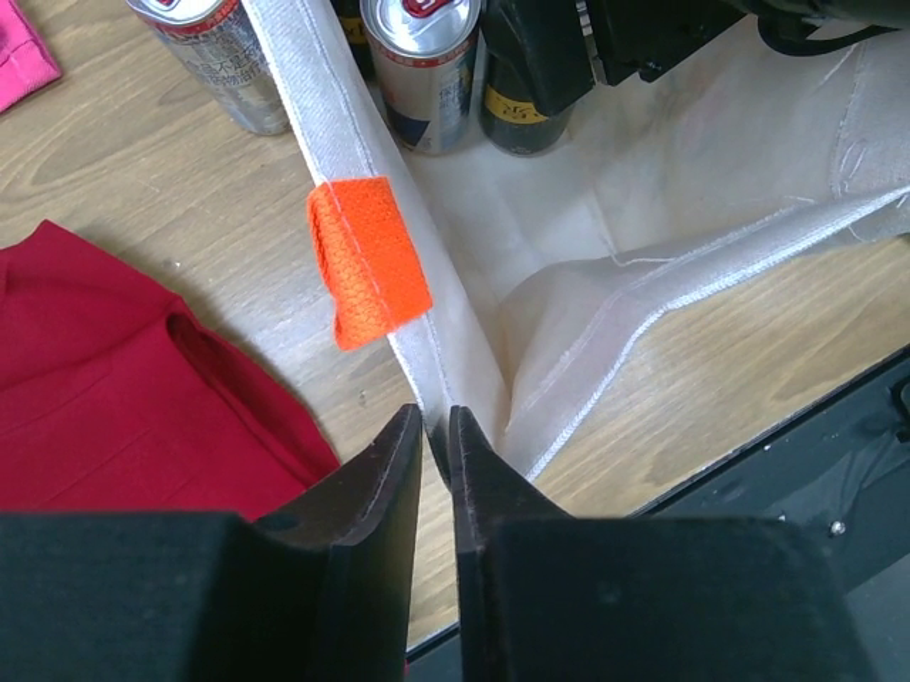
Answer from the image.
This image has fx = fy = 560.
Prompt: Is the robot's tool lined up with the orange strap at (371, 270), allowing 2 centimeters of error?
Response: No

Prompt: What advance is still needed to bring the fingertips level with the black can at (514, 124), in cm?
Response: 21 centimeters

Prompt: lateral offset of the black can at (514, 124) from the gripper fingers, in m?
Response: Right 0.04 meters

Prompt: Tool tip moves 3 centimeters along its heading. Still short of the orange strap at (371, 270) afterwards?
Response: No

